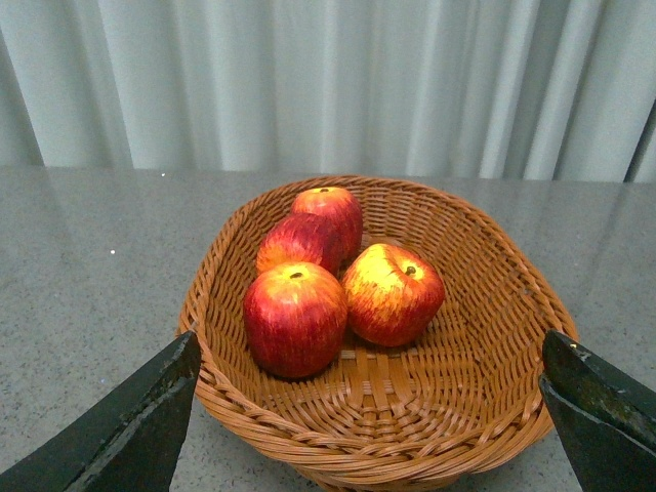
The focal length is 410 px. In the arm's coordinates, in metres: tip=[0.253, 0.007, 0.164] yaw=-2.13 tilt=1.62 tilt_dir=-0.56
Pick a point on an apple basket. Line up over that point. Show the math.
Apple basket: at (482, 339)
Going straight down, the gripper lands: below the picture
Offset right in the picture: about 0.104 m
Offset up in the picture: about 0.148 m
Picture right, in the arm's axes = (cos(yaw), sin(yaw)) = (cos(-2.13), sin(-2.13)) = (-0.531, -0.848)
Picture up, in the arm's axes = (-sin(yaw), cos(yaw)) = (0.848, -0.531)
Move = offset right * picture right + offset up * picture up = 0.104 * (-0.531, -0.848) + 0.148 * (0.848, -0.531) = (0.070, -0.167) m
Goal = tip + move = (0.253, 0.007) + (0.070, -0.167) = (0.323, -0.160) m
Distance to move = sqrt(0.070^2 + (-0.167)^2) = 0.181 m
Lined up already (within 0.02 m)? 0.181 >= 0.02, so no
